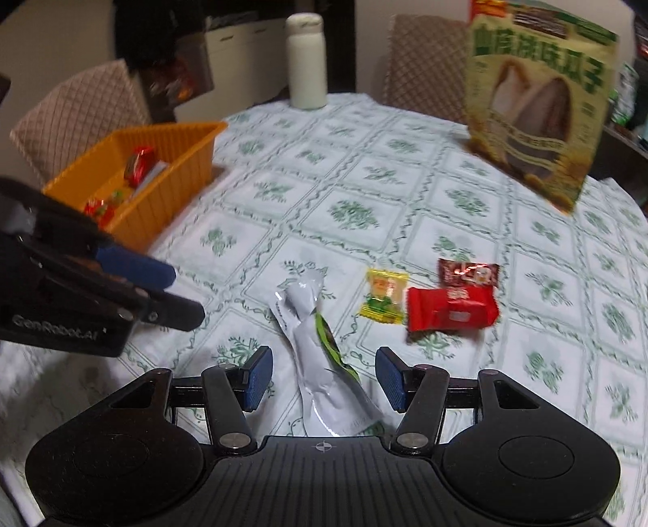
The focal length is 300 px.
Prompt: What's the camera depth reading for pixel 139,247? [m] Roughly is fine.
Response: 0.26 m.

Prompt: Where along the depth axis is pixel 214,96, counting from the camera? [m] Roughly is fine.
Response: 1.87 m.

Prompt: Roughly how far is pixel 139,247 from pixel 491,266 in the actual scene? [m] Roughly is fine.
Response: 0.33 m.

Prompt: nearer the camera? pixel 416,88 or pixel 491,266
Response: Pixel 491,266.

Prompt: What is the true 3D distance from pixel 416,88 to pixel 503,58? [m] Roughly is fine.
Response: 0.78 m.

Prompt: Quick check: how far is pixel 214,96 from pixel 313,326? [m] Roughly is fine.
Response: 2.34 m.

